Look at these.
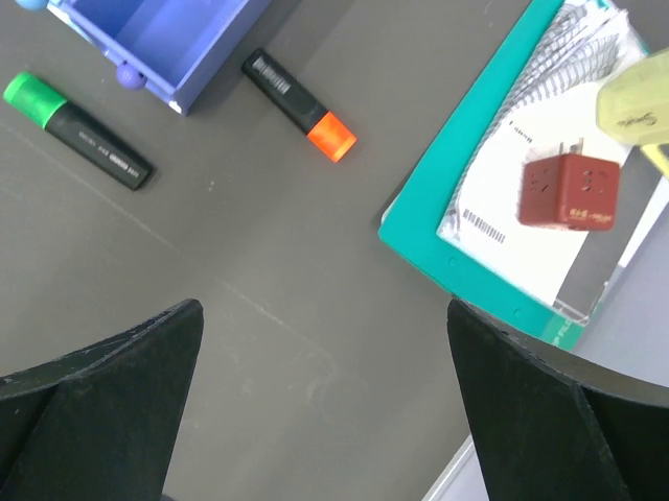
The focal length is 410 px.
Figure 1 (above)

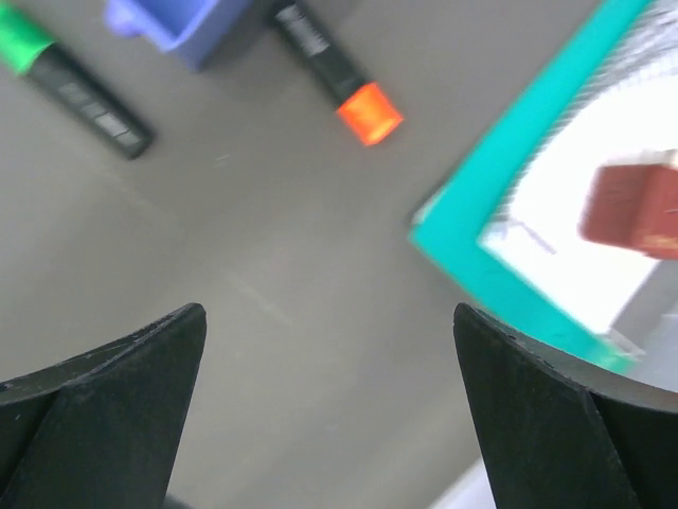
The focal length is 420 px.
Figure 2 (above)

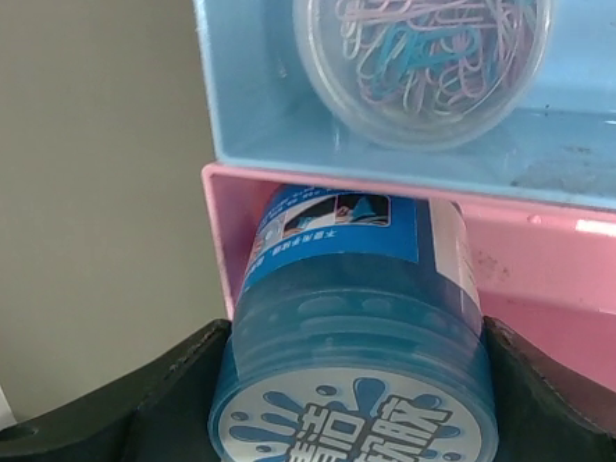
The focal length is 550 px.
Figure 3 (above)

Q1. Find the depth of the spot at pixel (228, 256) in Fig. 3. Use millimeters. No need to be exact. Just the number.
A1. 158

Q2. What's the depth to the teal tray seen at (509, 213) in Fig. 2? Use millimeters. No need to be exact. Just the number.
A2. 300

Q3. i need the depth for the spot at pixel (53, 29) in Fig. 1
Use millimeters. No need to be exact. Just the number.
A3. 298

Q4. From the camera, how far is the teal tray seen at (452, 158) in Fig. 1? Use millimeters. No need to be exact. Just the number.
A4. 370

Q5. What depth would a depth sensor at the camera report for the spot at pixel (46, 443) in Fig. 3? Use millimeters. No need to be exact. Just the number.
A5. 71

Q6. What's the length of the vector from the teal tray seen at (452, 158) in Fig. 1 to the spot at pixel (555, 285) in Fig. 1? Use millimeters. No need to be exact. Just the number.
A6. 157

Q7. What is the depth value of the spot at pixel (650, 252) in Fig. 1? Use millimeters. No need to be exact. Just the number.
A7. 439

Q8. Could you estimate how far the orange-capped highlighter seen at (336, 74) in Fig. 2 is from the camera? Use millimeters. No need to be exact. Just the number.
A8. 267

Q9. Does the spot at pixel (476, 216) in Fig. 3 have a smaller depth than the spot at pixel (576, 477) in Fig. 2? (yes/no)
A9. No

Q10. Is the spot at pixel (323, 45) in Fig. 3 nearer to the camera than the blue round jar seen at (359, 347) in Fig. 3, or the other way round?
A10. blue round jar seen at (359, 347) in Fig. 3

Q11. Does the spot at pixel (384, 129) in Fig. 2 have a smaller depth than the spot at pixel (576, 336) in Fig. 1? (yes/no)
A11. Yes

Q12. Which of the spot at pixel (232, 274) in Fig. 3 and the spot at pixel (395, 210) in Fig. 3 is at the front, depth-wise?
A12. spot at pixel (395, 210) in Fig. 3

